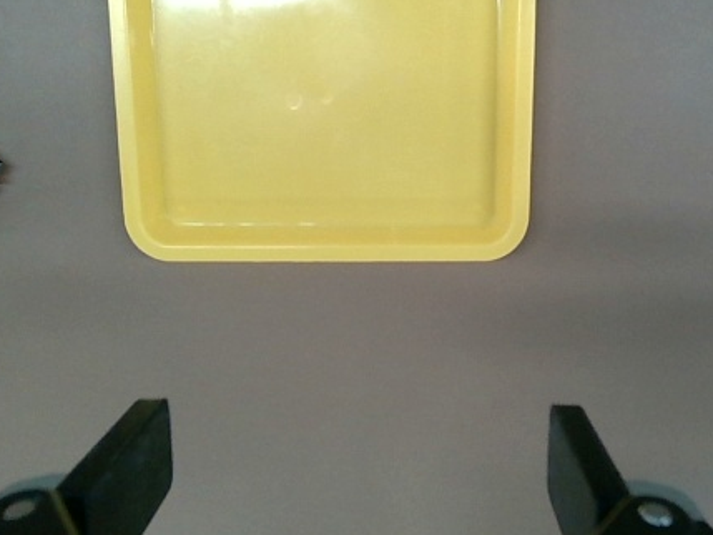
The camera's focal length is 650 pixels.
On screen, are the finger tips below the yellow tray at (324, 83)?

Yes.

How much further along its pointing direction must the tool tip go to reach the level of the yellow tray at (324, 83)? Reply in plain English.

Along the gripper's pointing direction, the yellow tray lies ahead of the fingertips by 38.6 cm.

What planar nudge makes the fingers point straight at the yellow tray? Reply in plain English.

In the plane perpendicular to the gripper's axis, the tool must move to align with the yellow tray by 5.5 cm left and 9.7 cm up.

